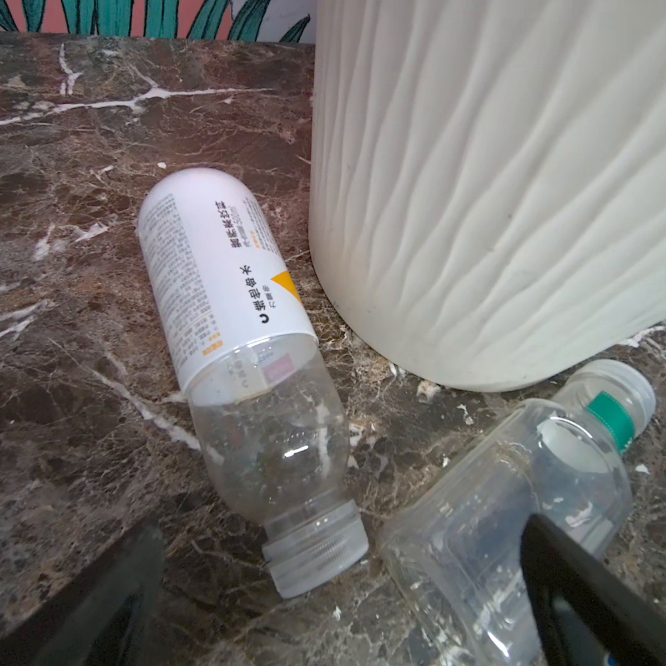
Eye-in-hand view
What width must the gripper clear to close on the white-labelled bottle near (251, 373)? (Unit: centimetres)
5.9 cm
